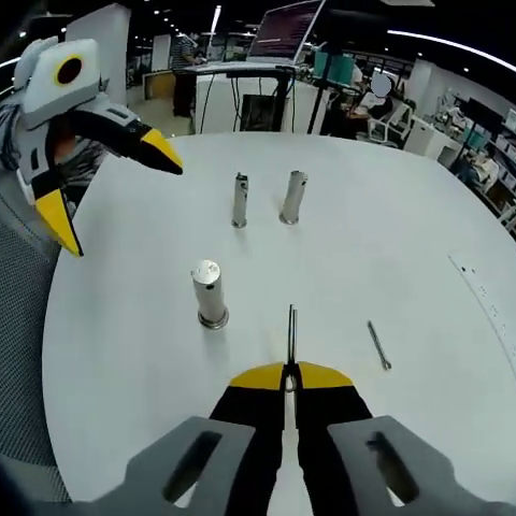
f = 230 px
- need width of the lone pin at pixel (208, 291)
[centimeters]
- 1.9 cm
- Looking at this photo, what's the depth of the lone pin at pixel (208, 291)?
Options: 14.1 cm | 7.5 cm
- 14.1 cm
